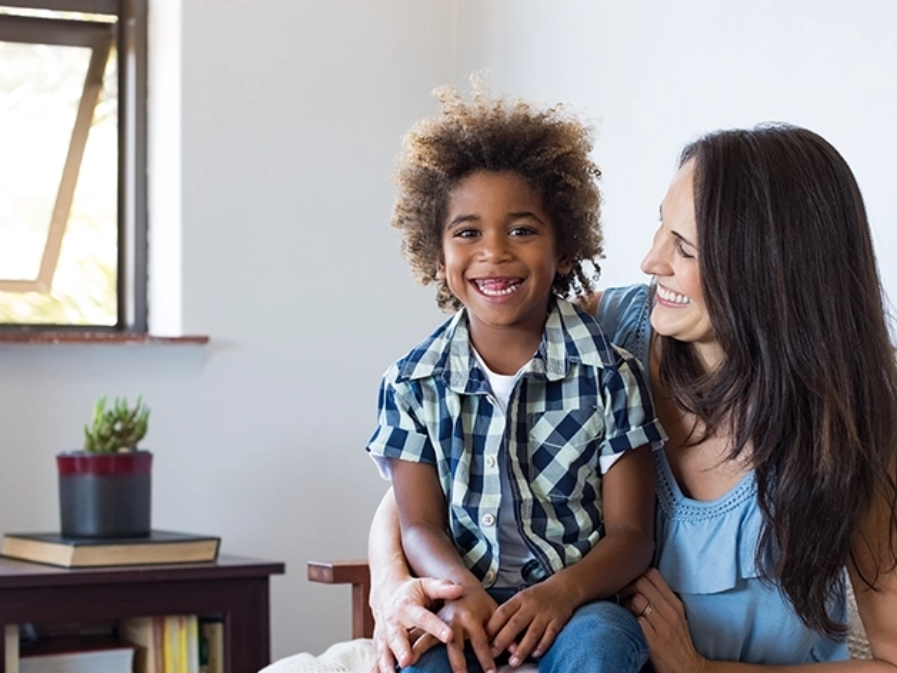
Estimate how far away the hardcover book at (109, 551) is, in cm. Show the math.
Endpoints: (1, 551), (219, 546)
Actual span ~ 36.0 cm
Span in the image = sqrt((219 - 1)**2 + (551 - 546)**2) = 218 px
Focal length ~ 1570 px
Distance from the camera = focal length * actual span / span in the image = 1570 * 36.0 / 218 = 259.3 cm
